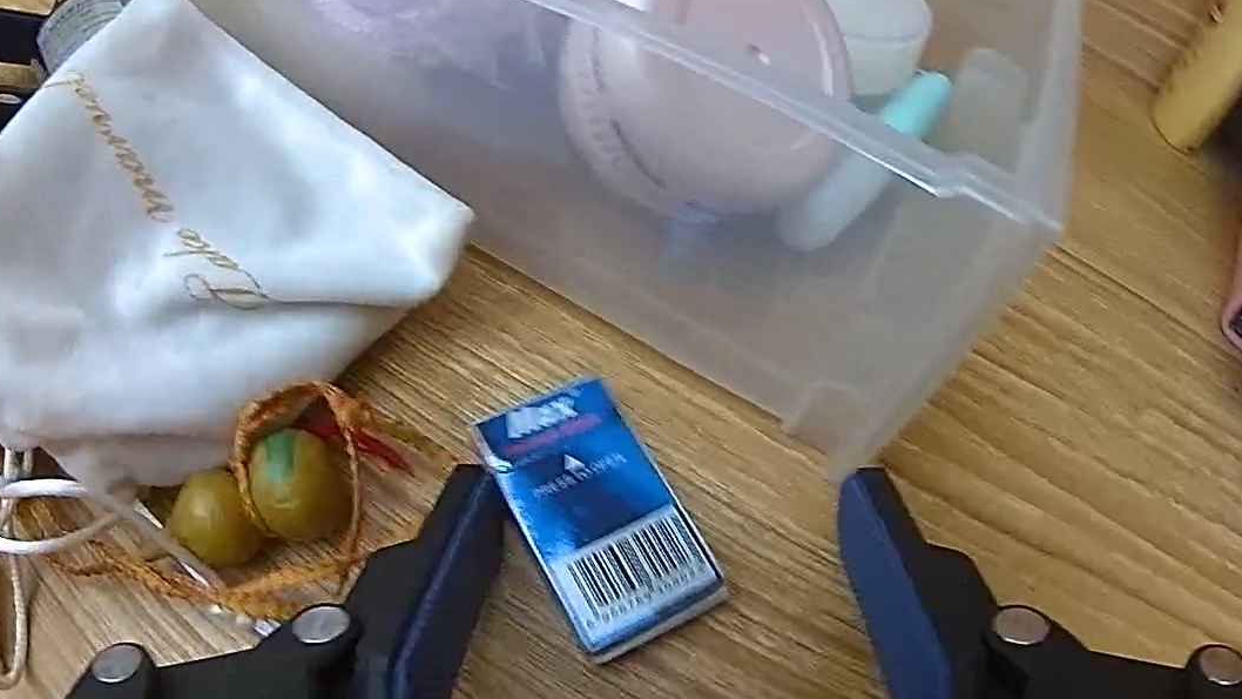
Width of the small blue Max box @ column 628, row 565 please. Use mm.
26
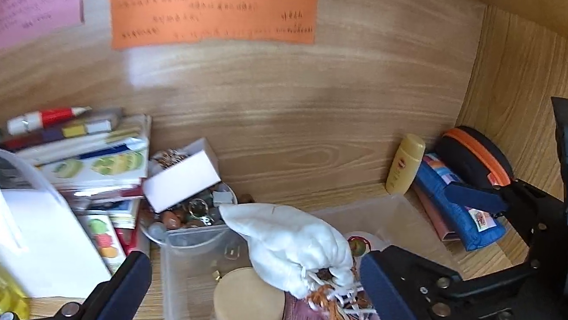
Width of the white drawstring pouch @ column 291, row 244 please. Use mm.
55
